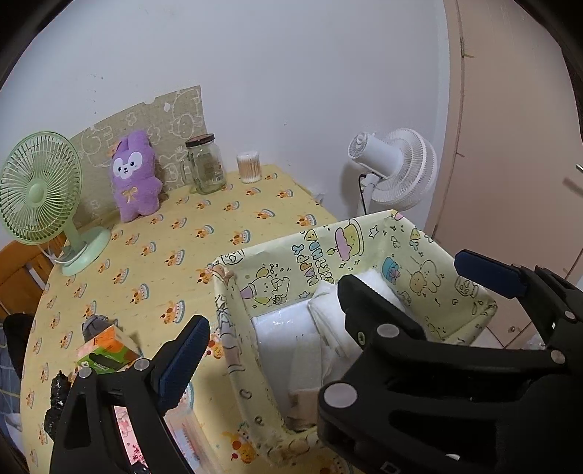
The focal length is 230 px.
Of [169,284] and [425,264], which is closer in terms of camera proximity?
[425,264]

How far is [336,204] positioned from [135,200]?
2.294 feet

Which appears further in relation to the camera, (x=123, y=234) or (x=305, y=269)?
(x=123, y=234)

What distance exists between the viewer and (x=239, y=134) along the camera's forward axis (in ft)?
1.941

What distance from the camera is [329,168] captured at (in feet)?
2.541

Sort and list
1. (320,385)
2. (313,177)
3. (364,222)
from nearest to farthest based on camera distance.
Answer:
(320,385) < (364,222) < (313,177)

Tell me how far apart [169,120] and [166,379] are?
0.623 meters

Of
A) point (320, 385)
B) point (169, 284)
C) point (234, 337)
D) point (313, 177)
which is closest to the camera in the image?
point (234, 337)

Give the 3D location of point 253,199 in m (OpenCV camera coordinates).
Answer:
(-0.081, -0.082, 0.478)

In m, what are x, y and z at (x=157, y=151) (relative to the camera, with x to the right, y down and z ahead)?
(-0.365, -0.240, 0.512)

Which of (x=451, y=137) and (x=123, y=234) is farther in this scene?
(x=451, y=137)

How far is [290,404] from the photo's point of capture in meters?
0.151

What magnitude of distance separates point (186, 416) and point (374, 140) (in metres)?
0.708

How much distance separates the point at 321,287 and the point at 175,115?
56.9cm

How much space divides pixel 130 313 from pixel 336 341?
0.281 metres

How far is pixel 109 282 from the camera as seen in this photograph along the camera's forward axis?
0.303 meters

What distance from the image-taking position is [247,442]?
134 millimetres

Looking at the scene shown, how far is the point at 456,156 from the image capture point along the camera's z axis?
0.823 meters

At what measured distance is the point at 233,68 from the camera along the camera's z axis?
0.472 meters

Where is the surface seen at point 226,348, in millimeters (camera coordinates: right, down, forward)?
(-39, 64, 117)

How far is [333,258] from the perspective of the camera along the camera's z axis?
22.3 centimetres

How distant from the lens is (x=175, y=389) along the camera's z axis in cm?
6.5

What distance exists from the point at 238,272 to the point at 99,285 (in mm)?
328
